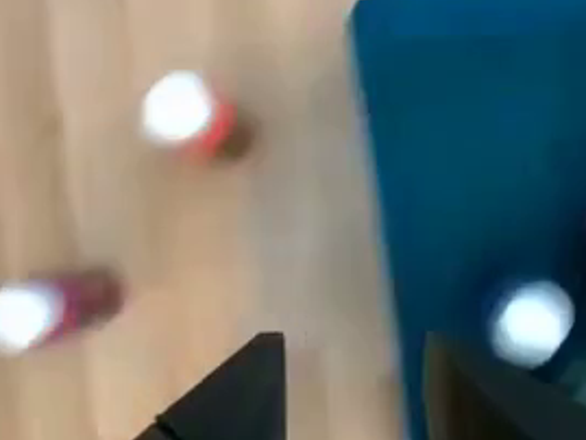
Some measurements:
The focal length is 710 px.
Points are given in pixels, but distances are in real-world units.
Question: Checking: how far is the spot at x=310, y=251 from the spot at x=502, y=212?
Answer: Around 107 millimeters

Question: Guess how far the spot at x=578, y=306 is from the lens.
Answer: Around 377 millimeters

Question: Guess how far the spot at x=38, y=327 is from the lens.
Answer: Around 310 millimeters

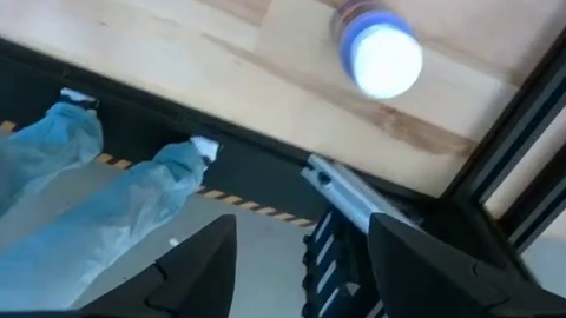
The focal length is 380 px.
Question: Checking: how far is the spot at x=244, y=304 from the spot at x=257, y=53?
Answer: Around 1370 millimeters

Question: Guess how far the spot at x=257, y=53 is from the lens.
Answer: Around 250 millimeters

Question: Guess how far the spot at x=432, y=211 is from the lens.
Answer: Around 293 millimeters

